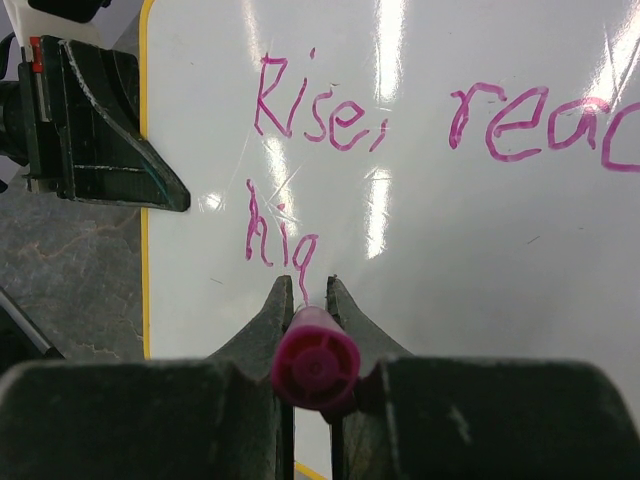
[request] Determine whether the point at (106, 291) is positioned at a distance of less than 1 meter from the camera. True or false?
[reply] True
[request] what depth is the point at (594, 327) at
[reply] About 14.8 centimeters
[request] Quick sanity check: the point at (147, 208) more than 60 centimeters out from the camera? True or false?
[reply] False
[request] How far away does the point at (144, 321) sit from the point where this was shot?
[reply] About 30.0 centimeters
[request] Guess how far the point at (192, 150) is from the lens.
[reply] About 24.0 centimeters
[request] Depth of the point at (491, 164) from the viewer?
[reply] About 15.8 centimeters
